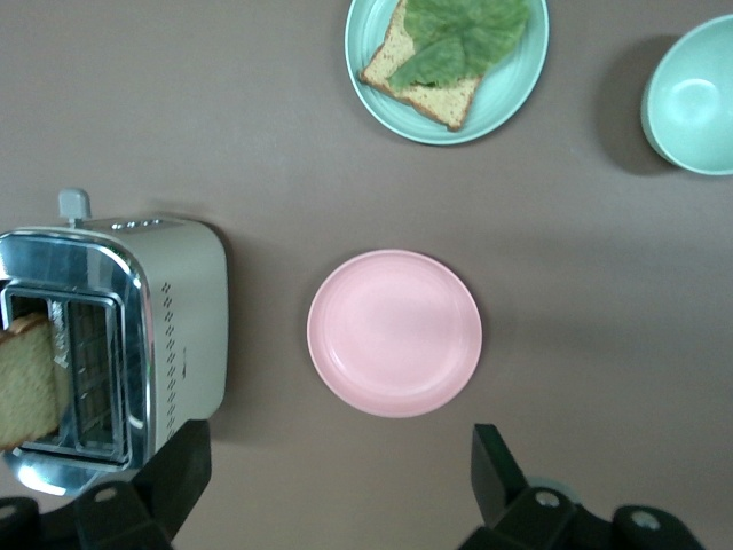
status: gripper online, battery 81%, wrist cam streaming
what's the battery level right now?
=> The battery is at 81%.
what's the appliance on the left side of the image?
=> a toaster
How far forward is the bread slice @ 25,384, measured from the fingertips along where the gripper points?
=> 20.6 centimeters
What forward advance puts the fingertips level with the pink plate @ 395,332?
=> 35.9 centimeters
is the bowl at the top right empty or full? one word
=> empty
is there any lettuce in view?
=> Yes, there's a green lettuce leaf in view.
